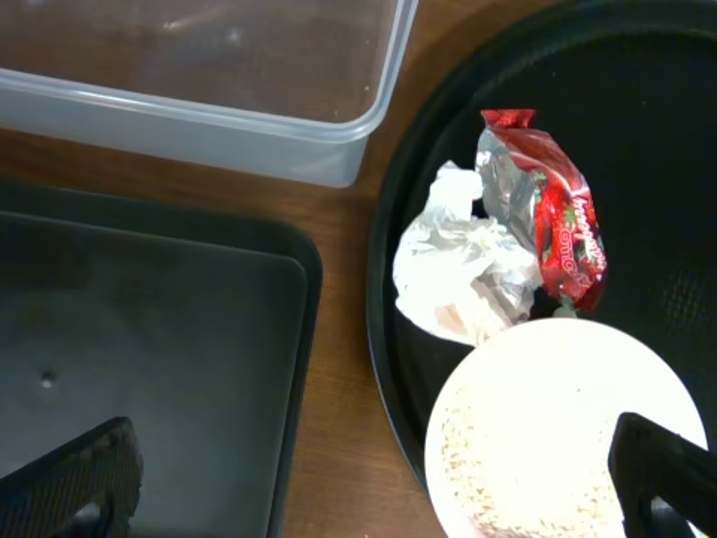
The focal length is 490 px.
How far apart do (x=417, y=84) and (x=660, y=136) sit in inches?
5.90

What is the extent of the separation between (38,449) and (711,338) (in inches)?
14.41

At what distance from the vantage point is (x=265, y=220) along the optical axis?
0.270 m

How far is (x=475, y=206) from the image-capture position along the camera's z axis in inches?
9.78

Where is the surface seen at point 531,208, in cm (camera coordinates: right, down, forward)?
(8.2, -2.9, 22.7)

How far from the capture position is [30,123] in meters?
0.263

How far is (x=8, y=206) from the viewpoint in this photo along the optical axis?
0.857 feet

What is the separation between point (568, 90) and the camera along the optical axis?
286mm

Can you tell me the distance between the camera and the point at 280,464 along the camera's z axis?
0.251m

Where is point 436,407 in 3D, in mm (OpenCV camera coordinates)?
(34, 60, 209)

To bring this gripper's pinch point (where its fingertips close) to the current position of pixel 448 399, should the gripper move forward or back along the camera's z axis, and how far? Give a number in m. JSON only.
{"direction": "forward", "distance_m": 0.115}

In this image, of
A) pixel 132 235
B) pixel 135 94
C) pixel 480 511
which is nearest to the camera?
pixel 135 94

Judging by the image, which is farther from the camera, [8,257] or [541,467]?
[8,257]

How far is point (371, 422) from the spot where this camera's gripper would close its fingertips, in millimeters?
167

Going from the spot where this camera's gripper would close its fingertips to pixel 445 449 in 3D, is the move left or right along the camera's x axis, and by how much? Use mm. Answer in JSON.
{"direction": "right", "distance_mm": 35}

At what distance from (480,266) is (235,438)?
0.499 feet

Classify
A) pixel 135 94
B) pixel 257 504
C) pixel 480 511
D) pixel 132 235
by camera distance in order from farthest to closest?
1. pixel 132 235
2. pixel 257 504
3. pixel 480 511
4. pixel 135 94

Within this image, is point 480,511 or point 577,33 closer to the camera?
point 480,511

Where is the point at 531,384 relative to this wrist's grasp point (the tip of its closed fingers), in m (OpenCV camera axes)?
(0.075, 0.018, 0.120)

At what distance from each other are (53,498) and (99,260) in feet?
0.721

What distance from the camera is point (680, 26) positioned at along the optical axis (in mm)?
285

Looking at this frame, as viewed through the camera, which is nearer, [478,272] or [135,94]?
[135,94]

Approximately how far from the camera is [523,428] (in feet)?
0.720

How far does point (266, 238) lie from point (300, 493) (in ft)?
0.442

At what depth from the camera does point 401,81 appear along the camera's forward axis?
0.288 meters

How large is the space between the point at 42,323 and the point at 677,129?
37.7 cm

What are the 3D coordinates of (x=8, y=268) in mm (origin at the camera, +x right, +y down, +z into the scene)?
(-187, 0, 266)
